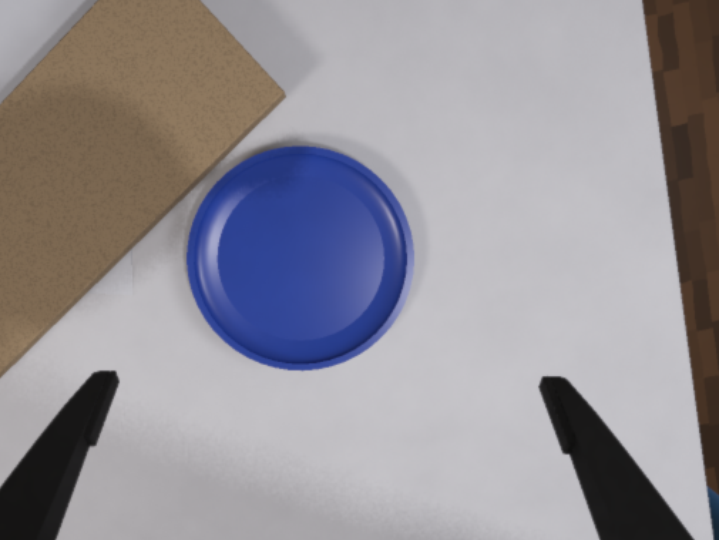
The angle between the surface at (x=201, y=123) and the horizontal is 0 degrees.
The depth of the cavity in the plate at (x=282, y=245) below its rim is 0.8 cm.
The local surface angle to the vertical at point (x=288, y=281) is 90 degrees.
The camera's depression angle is 78 degrees.
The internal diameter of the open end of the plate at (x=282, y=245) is 12.5 cm.
